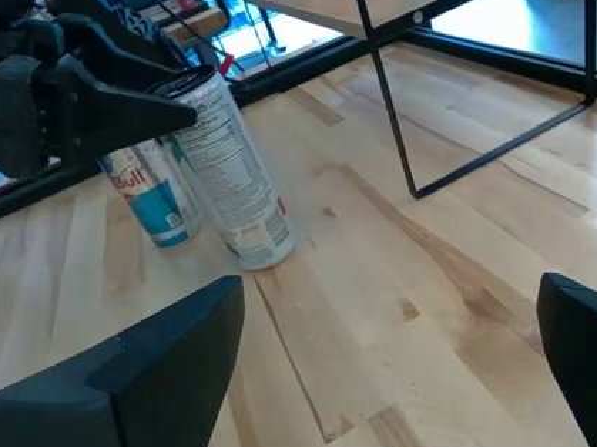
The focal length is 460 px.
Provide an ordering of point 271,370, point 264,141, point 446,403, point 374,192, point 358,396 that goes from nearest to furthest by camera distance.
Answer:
point 446,403 → point 358,396 → point 271,370 → point 374,192 → point 264,141

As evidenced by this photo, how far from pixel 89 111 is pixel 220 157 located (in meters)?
0.088

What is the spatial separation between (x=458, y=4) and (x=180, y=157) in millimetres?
220

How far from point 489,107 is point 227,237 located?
0.304m

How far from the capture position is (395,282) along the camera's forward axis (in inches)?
12.71

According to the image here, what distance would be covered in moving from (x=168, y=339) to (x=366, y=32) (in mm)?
287

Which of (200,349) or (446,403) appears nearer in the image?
(200,349)

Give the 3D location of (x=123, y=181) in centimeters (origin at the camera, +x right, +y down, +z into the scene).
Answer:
(-15.1, -3.7, 42.4)

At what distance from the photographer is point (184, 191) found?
0.465 m

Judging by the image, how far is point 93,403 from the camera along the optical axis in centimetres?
5.6

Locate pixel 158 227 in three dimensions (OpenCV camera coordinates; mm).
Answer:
(-130, 3, 455)

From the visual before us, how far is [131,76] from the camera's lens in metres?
0.343

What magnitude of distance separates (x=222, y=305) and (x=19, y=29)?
0.882 feet

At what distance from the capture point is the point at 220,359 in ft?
0.297

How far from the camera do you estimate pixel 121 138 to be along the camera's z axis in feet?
0.929

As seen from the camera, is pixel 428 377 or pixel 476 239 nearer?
pixel 428 377

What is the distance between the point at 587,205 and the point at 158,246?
38.6 cm

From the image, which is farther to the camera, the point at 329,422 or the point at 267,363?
the point at 267,363

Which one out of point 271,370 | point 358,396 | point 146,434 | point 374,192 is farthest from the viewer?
point 374,192

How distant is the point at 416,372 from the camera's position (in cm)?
26.1

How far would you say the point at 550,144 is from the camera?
0.379 m

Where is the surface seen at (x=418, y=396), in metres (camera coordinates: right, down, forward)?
(0.067, 0.096, 0.249)

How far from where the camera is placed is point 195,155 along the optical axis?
1.072 feet
